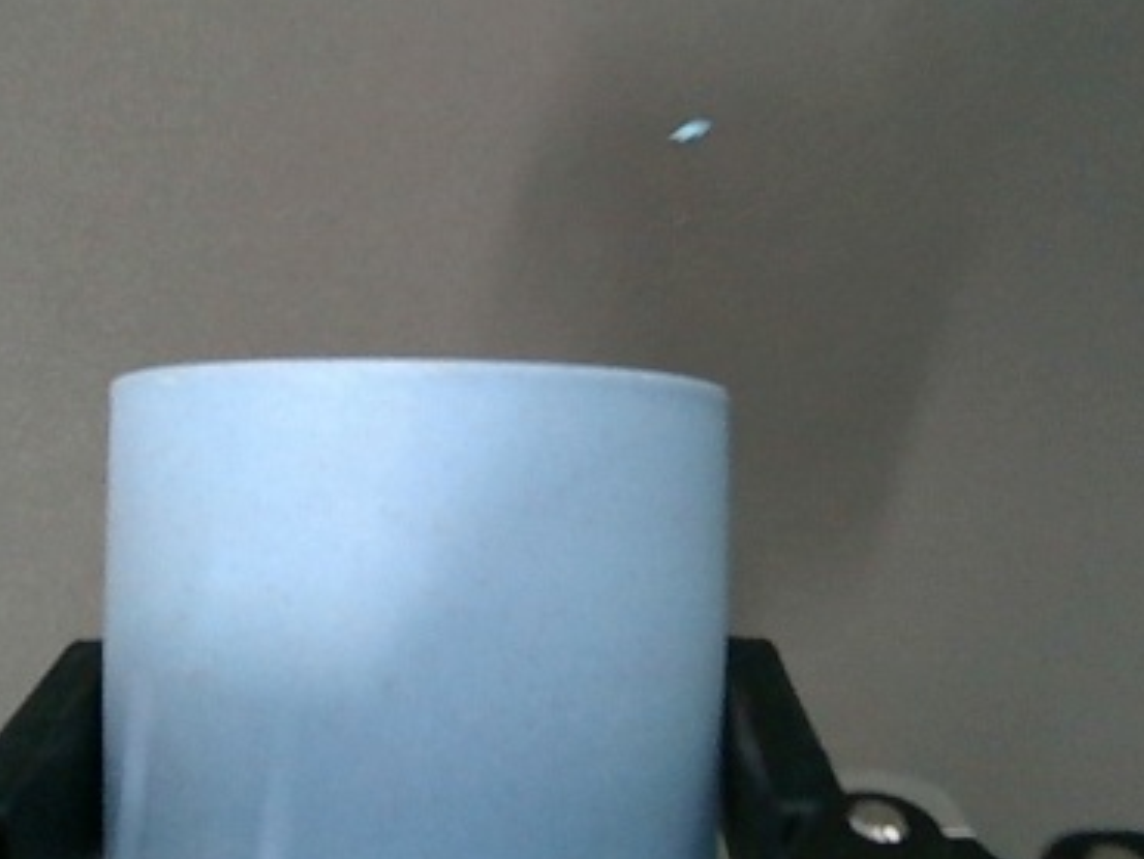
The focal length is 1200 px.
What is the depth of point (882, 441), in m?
0.281
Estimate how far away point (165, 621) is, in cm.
12.4
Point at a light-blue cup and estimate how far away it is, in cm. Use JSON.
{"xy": [416, 590], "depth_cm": 11.4}
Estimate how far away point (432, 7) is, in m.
0.275
